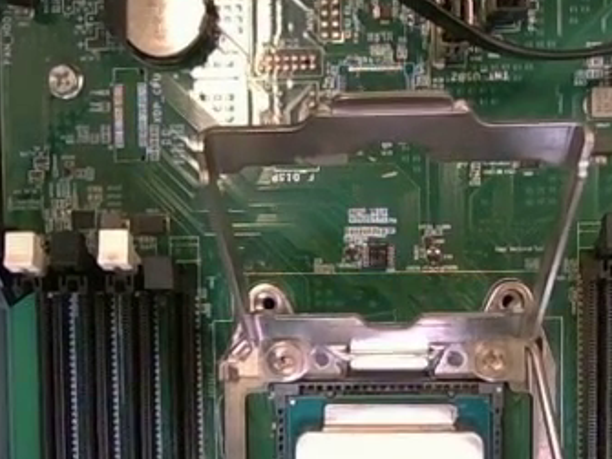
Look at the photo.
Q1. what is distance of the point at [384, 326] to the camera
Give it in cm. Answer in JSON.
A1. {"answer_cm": 16.0}

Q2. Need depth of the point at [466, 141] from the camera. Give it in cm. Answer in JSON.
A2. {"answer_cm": 11.2}

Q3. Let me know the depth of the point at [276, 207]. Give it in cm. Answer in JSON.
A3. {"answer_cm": 16.8}

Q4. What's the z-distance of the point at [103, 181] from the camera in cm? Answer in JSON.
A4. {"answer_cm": 17.2}

